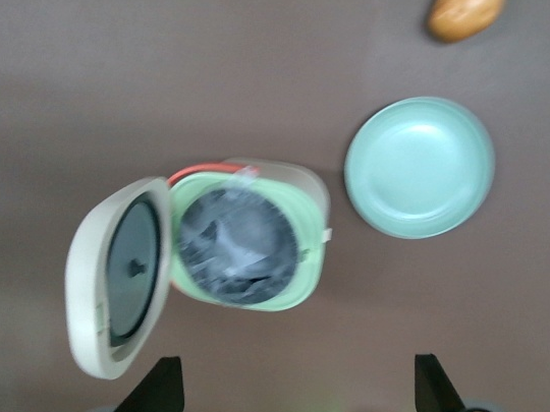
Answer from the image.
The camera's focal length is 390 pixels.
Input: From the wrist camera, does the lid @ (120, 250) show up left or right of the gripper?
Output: Left, judging by the image.
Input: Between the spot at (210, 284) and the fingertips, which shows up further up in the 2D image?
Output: The spot at (210, 284) is further up in the 2D image.
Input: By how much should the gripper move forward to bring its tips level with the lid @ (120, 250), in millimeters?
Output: Estimated 194 mm.
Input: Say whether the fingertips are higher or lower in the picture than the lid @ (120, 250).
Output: In the picture, the fingertips appear lower than the lid @ (120, 250).
